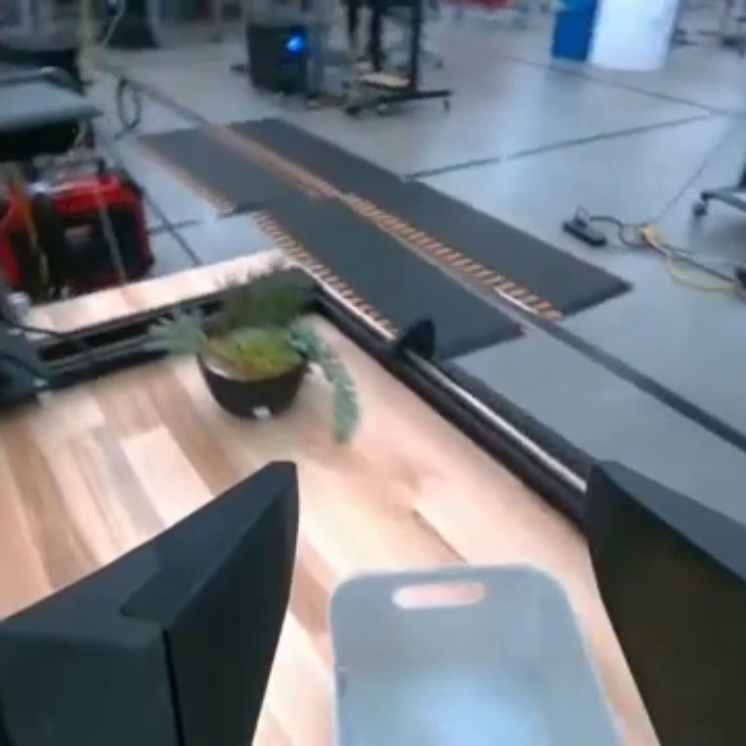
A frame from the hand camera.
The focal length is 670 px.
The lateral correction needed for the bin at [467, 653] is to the right.
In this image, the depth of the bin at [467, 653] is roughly 42.2 centimeters.
